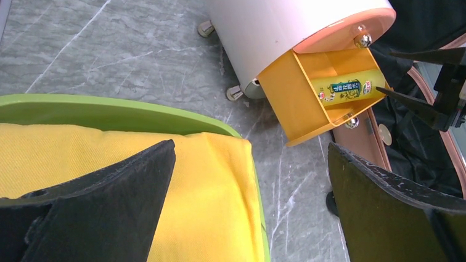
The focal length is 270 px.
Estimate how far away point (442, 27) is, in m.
0.660
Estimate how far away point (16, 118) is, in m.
0.211
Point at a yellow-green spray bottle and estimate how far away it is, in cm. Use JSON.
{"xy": [349, 87], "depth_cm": 40.5}
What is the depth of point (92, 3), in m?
0.366
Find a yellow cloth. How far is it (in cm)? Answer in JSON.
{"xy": [209, 229], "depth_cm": 26.4}
